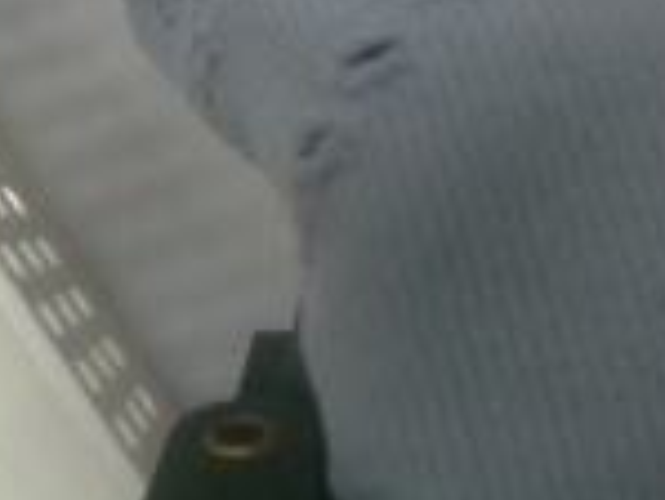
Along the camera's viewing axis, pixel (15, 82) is 26.6 centimeters out.
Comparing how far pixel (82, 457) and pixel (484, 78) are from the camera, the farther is pixel (82, 457).
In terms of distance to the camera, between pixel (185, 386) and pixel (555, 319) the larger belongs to pixel (185, 386).
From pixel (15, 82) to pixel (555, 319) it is 22.8 centimeters.
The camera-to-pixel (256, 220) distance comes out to 27.1 centimeters.
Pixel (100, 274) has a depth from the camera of 27.1 centimeters.
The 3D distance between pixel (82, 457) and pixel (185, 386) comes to 3.4 centimeters.
